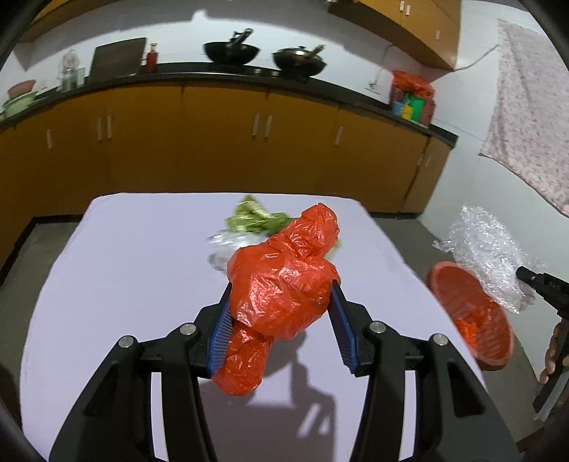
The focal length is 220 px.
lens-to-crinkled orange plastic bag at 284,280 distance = 0.105 meters
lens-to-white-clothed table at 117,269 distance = 0.226 meters
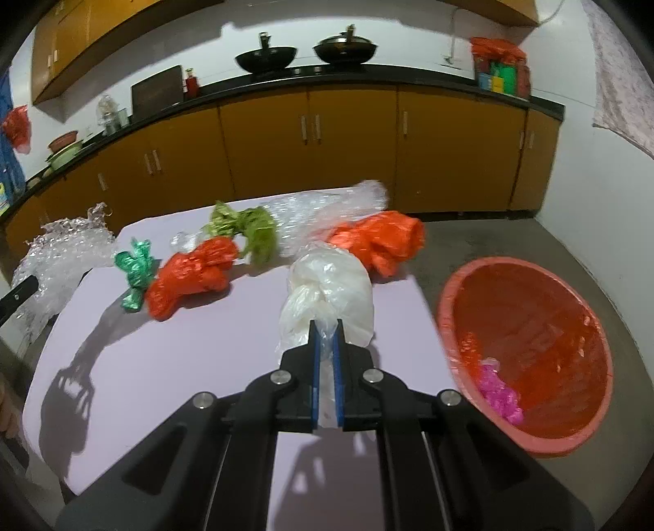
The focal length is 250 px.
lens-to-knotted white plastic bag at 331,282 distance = 0.136 meters
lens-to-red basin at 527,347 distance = 0.314 meters
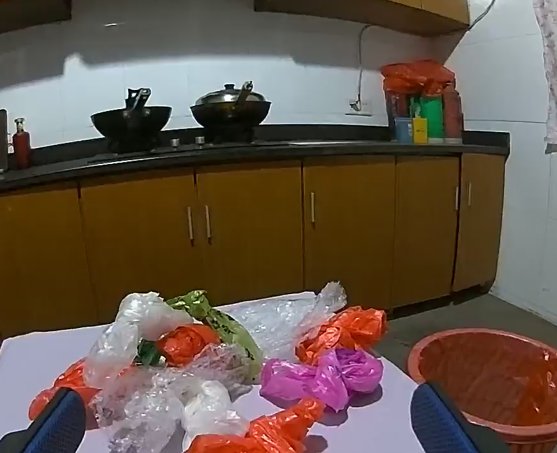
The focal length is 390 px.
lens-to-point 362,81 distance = 2.040 meters
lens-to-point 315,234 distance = 1.457 meters
